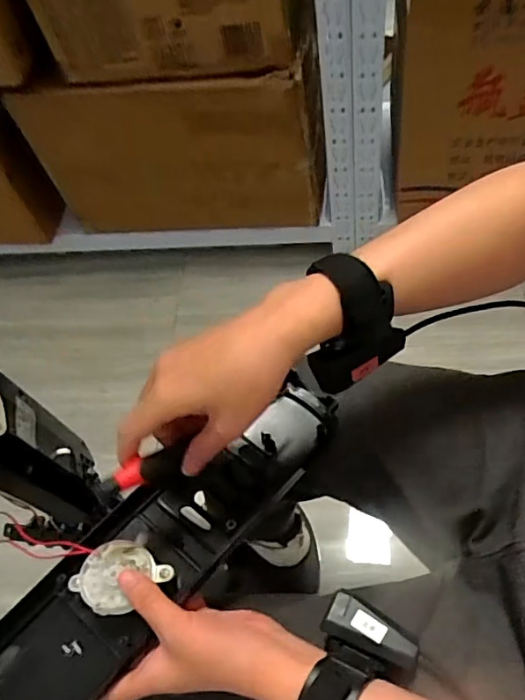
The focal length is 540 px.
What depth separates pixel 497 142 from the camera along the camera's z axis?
0.964 m

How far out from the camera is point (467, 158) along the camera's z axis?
1.004m

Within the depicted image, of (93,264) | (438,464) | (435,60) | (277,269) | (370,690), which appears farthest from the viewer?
(93,264)

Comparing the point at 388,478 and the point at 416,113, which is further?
the point at 416,113

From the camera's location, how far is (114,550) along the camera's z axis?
0.401 m

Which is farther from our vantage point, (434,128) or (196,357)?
(434,128)

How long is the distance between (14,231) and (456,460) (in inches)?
44.39

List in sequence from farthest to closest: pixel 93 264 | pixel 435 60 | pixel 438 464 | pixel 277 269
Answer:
pixel 93 264 > pixel 277 269 > pixel 435 60 > pixel 438 464

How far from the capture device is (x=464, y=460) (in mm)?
434

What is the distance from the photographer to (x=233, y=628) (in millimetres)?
359

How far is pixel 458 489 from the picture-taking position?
43.4 cm

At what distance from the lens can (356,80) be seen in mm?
932

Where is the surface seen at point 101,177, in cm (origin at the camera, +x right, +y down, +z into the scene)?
(-28.7, -30.8, 114.3)

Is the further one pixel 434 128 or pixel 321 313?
pixel 434 128

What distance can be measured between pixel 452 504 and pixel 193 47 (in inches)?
31.81

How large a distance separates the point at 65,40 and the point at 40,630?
35.10 inches

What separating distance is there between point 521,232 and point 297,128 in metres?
0.723

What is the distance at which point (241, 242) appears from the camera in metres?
1.264

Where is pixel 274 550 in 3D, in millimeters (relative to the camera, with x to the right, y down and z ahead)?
(25, 342, 876)

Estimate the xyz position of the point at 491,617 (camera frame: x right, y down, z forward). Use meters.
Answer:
(0.177, 0.207, 0.371)

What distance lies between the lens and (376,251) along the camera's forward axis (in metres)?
0.361

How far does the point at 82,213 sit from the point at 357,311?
3.340 ft

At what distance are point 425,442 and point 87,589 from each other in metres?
0.289
